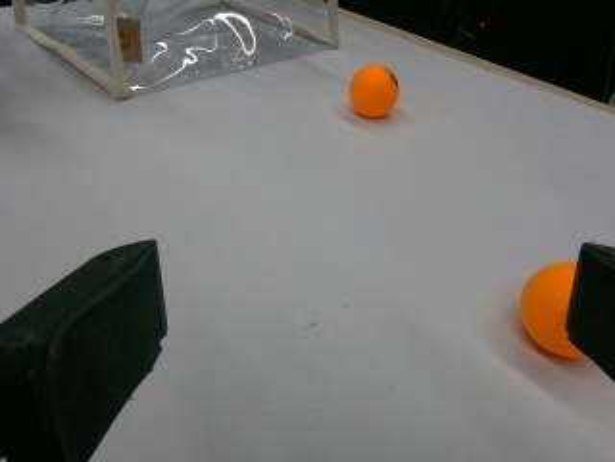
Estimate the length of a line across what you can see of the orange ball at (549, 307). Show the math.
Physical size ≈ 3.6 cm
Edges: (546, 265), (553, 352)
Size in pixels = √((553 − 546)² + (352 − 265)²) = 87 px
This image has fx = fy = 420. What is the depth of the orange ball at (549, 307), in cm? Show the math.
Depth = focal length × physical size / size in pixels = 420 × 3.6 / 87 = 17.4 cm
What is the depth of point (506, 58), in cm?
178.3
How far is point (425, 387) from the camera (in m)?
0.17
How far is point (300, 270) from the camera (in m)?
0.21
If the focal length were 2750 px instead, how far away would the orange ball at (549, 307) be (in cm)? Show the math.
Depth = focal length × physical size / size in pixels = 2750 × 3.6 / 87 = 113.8 cm
